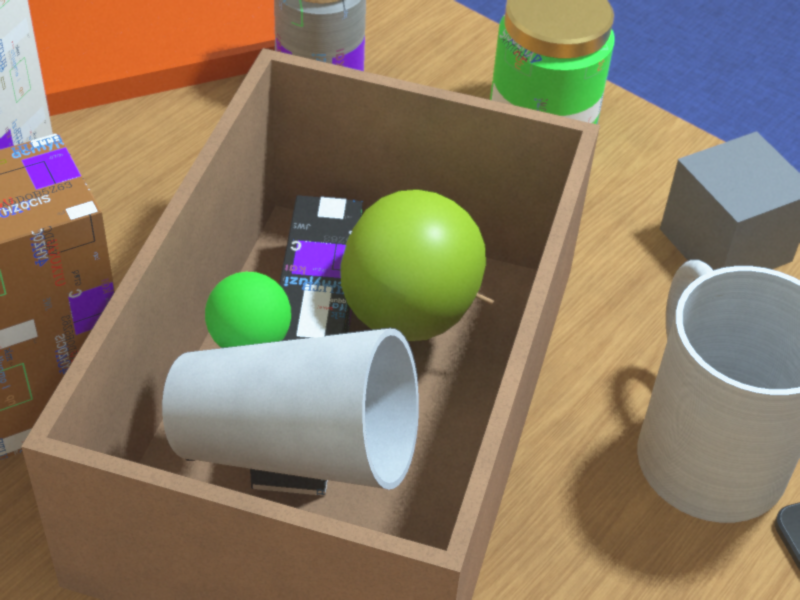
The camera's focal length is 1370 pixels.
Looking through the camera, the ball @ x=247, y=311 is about 66.6 cm away.
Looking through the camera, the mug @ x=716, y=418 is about 67.6 cm away.
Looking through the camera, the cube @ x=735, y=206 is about 81.2 cm away.
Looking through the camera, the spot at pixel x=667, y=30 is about 222.6 cm away.
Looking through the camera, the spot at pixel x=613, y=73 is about 214.4 cm away.
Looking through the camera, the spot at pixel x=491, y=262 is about 85.2 cm away.
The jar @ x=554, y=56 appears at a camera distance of 86.1 cm.
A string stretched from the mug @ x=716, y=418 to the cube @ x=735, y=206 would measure 18.2 cm.
